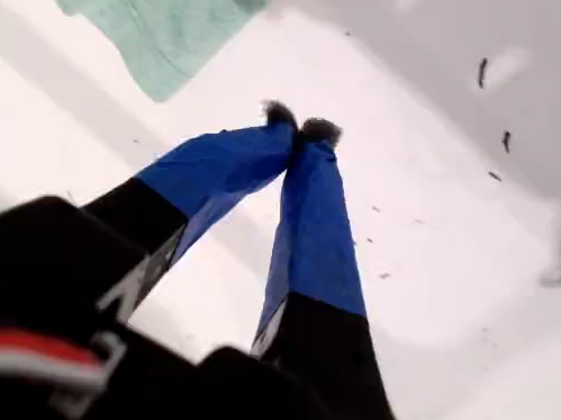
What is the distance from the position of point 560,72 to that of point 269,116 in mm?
127

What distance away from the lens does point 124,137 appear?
0.319 m

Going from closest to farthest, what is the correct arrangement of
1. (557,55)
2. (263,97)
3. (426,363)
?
(557,55), (263,97), (426,363)

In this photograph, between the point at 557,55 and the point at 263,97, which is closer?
the point at 557,55

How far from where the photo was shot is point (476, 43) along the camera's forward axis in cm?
20.7

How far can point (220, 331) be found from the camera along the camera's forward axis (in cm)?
40.7

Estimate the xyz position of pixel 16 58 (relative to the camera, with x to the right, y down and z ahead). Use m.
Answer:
(-0.147, -0.084, 0.309)

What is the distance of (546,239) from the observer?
254mm

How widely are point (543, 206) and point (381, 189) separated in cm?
7.2

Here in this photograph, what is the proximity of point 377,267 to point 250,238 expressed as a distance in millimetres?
76

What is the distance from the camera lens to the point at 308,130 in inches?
10.35

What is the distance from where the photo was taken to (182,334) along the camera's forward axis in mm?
431

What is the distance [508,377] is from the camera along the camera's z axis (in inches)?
12.65

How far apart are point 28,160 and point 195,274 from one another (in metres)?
0.133

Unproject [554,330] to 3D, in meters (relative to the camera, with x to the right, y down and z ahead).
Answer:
(0.141, 0.062, 0.287)

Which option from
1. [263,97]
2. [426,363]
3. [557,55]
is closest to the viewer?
[557,55]

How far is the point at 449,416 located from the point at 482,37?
0.848 ft

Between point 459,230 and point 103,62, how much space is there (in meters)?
0.200

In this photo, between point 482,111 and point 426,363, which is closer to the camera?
point 482,111

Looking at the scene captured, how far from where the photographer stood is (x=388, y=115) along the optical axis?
24.2cm

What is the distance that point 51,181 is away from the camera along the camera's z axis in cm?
37.6

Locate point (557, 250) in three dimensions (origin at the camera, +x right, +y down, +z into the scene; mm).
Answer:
(128, 19, 256)
